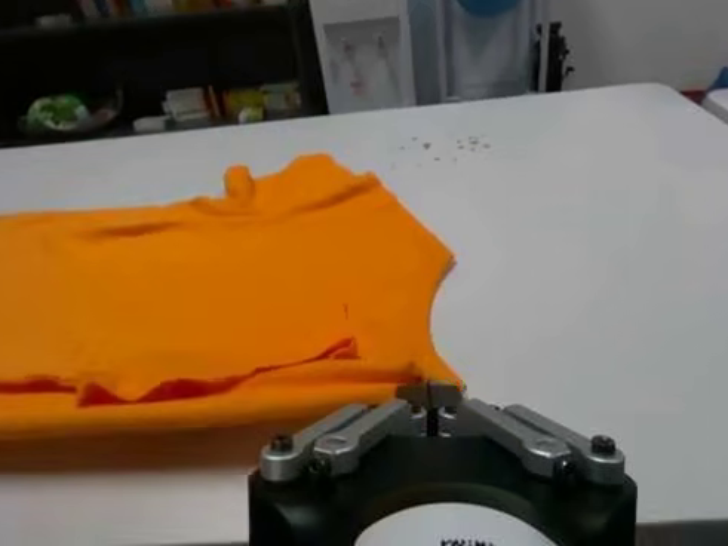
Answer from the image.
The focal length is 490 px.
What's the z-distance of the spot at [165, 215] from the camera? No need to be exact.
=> approx. 50 cm
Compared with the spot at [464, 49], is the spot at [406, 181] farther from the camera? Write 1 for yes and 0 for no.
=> 0
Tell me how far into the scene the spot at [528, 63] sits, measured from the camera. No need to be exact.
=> approx. 182 cm
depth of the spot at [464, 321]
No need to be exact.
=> approx. 32 cm
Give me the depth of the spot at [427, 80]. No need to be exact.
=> approx. 189 cm
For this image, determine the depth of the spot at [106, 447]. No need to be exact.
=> approx. 28 cm
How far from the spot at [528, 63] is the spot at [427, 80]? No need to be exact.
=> approx. 39 cm
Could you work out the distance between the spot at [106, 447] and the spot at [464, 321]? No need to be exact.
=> approx. 22 cm
